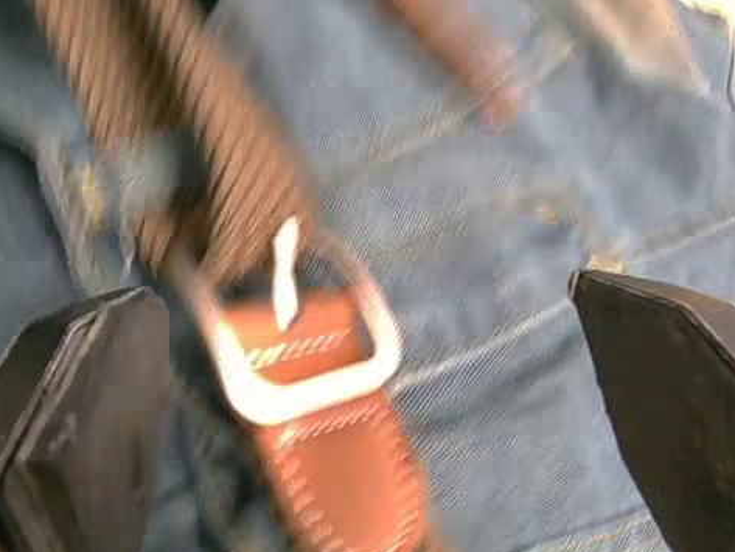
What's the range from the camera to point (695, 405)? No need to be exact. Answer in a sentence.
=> That's 73 millimeters.
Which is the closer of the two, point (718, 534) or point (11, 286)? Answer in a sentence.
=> Point (718, 534) is closer to the camera.
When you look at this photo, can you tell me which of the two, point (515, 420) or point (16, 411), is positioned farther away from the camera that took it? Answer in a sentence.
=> That's point (515, 420).
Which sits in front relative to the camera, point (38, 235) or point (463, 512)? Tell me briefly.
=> Going with point (38, 235).
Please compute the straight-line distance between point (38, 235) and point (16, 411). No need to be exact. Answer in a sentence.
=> I get 67 millimeters.
